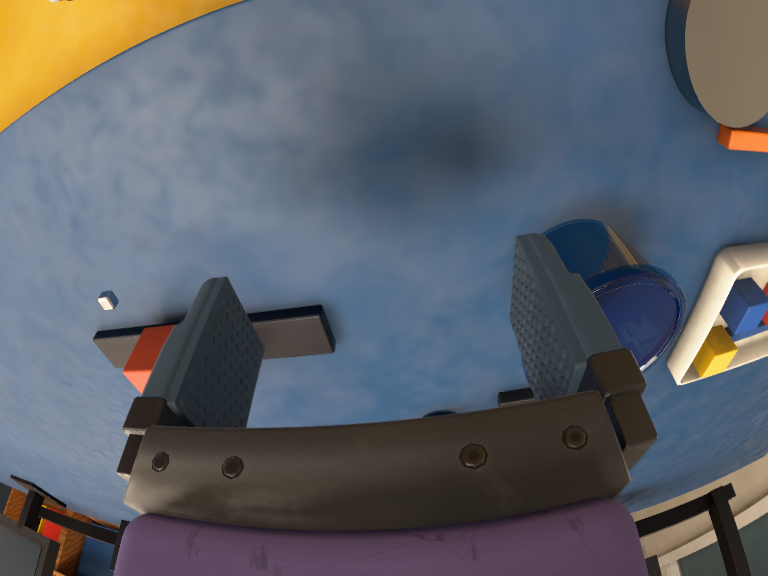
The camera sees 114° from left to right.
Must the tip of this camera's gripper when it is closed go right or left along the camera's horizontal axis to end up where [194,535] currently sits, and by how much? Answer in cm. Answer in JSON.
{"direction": "left", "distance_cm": 3.0}

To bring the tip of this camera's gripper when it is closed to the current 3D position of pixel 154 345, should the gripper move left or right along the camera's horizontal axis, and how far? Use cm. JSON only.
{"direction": "left", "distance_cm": 16.0}

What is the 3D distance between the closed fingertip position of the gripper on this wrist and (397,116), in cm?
10.0

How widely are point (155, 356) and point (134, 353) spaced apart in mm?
24

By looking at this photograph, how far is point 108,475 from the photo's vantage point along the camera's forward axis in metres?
0.555

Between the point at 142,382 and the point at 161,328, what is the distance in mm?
44

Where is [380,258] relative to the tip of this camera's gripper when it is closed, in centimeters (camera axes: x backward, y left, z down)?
(-10.3, -0.1, -2.2)

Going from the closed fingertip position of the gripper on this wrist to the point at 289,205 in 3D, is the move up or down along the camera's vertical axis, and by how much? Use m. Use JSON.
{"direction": "up", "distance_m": 0.050}

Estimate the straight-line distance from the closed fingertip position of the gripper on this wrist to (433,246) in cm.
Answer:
10.7

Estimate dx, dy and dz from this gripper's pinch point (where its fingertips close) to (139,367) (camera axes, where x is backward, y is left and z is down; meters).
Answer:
(-0.093, 0.165, 0.051)

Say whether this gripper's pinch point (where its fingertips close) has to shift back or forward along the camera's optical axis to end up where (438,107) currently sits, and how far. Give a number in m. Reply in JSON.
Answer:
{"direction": "forward", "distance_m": 0.043}

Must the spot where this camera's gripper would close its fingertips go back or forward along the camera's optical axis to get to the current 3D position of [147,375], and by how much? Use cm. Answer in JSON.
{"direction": "forward", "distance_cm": 9.3}

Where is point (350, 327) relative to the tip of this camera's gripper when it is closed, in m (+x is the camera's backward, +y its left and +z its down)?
(-0.142, 0.021, 0.025)

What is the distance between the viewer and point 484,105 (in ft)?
0.568

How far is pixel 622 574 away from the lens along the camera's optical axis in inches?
1.44

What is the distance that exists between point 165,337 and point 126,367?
0.122 ft

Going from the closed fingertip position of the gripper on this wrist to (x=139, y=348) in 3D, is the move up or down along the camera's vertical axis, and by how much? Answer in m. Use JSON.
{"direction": "down", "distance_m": 0.040}

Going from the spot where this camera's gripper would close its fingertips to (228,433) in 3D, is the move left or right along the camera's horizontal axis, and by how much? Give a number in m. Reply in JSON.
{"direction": "left", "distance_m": 0.027}

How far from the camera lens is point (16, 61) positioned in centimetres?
65.6

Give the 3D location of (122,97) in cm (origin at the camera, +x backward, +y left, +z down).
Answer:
(-15.9, 14.3, -10.4)
